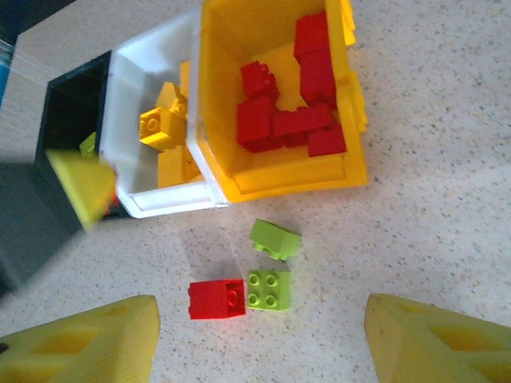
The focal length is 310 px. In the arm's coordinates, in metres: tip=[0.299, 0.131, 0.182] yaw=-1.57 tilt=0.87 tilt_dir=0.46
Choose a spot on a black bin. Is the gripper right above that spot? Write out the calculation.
Black bin: at (68, 120)
Spot straight below the gripper: (364, 297)
Offset right in the picture ≈ -0.334 m
Offset up in the picture ≈ 0.215 m
Picture right, in the arm's axes = (cos(yaw), sin(yaw)) = (cos(-1.57), sin(-1.57)) = (0.001, -1.000)
Picture up, in the arm's axes = (-sin(yaw), cos(yaw)) = (1.000, 0.001)
Move = offset right × picture right + offset up × picture up = -0.334 × (0.001, -1.000) + 0.215 × (1.000, 0.001) = (0.215, 0.334) m
Target = tip + move = (0.299, 0.131) + (0.215, 0.334) = (0.514, 0.465) m
Distance to move = √(0.215² + 0.334²) = 0.397 m
Lined up (within 0.02 m)? 0.397 ≥ 0.02, so no
